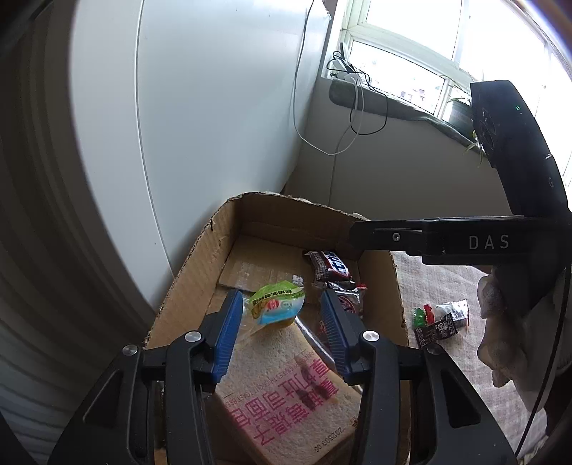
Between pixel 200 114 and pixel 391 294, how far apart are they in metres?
0.21

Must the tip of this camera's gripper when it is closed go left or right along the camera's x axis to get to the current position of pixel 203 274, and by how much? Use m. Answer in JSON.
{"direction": "left", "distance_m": 0.068}

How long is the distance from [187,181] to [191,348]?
12.8cm

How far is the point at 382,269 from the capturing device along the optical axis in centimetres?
20.2

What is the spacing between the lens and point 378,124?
546 mm

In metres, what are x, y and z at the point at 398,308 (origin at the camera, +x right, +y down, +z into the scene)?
(0.096, 0.058, 0.158)

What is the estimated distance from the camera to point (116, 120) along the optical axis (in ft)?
0.21

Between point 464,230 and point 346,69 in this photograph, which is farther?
point 346,69

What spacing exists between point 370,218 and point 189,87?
73.7 centimetres

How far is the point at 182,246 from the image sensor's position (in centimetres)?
17.7

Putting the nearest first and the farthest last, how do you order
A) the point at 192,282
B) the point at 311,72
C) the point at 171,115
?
the point at 171,115 < the point at 192,282 < the point at 311,72

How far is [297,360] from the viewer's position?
12.6 centimetres

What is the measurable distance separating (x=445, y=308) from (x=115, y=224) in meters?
0.32

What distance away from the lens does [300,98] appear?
421 millimetres

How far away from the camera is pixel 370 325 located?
189 millimetres

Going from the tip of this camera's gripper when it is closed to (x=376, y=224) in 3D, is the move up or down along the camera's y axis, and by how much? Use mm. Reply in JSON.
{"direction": "up", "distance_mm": 43}

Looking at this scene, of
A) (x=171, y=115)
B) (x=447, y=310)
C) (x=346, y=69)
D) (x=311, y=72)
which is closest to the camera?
(x=171, y=115)

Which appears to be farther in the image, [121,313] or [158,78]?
[121,313]

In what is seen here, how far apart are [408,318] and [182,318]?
0.24m

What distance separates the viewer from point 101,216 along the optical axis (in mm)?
75

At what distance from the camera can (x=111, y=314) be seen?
22.1 centimetres

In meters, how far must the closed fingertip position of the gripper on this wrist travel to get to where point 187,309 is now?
0.08

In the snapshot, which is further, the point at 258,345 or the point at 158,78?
the point at 258,345

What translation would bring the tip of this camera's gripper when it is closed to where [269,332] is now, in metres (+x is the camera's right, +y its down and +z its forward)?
(-0.008, 0.031, 0.011)

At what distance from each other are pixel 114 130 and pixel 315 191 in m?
0.72

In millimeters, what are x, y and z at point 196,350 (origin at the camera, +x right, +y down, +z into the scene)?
(-31, 41, 68)

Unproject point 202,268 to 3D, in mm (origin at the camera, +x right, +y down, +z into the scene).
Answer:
(-68, 27, 179)
